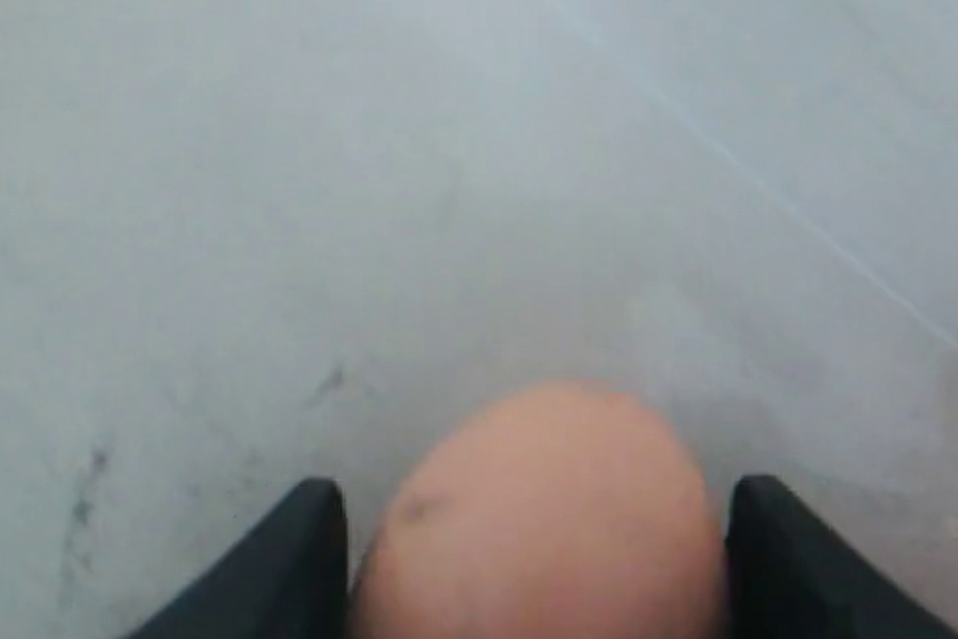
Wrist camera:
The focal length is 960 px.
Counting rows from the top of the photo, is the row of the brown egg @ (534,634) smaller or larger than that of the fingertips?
Larger

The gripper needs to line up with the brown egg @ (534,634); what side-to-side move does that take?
Left by 1 millimetre

